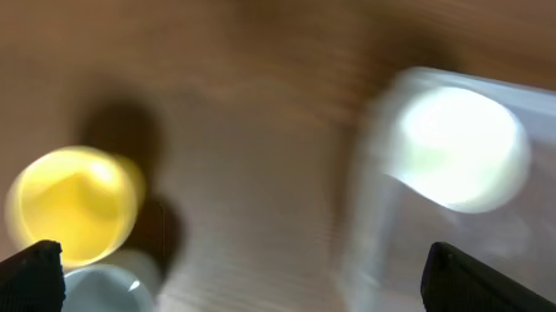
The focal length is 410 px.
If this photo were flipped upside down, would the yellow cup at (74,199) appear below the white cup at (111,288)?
yes
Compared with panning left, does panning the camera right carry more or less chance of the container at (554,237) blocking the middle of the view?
more
